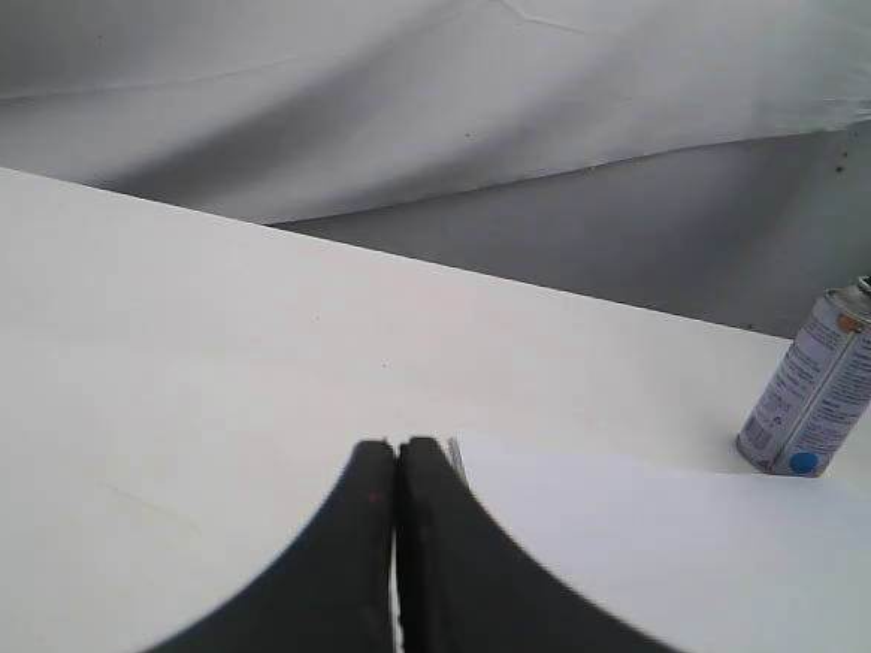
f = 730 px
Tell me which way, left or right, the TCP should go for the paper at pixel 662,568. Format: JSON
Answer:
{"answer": "right"}
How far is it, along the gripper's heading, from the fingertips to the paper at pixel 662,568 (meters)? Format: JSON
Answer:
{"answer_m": 0.241}
